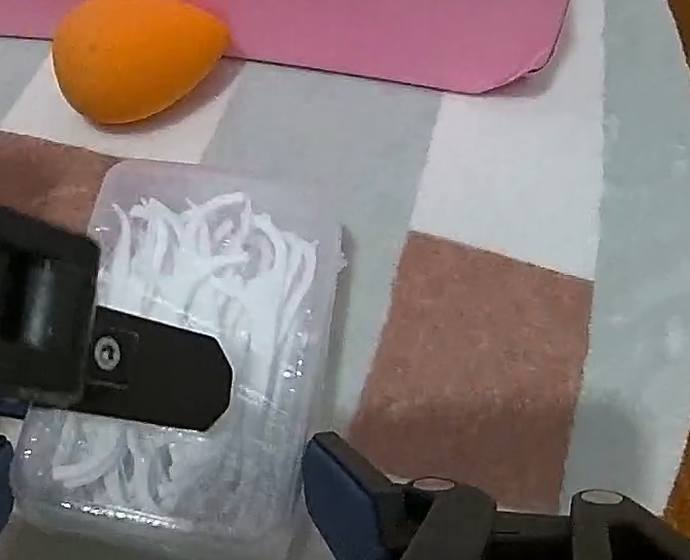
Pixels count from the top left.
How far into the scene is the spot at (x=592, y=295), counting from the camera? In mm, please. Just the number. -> 207
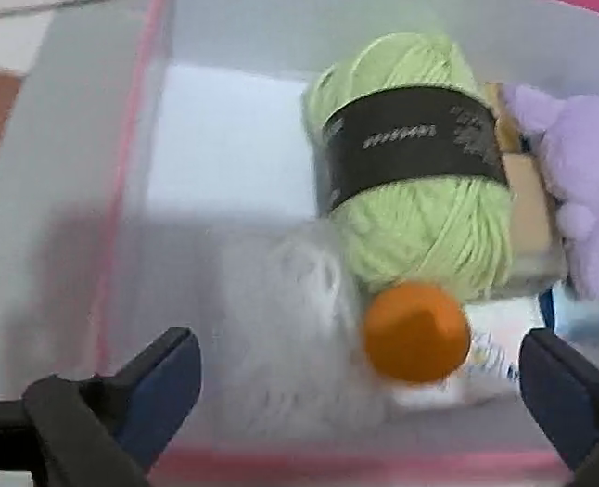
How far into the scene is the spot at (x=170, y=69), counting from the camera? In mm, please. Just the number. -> 330
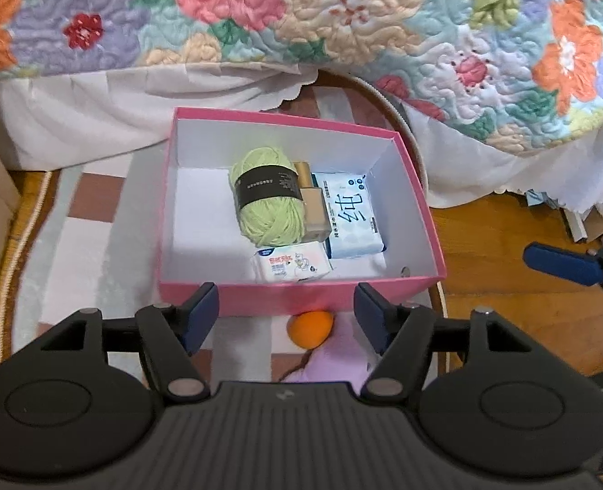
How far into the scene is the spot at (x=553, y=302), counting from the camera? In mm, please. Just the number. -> 542
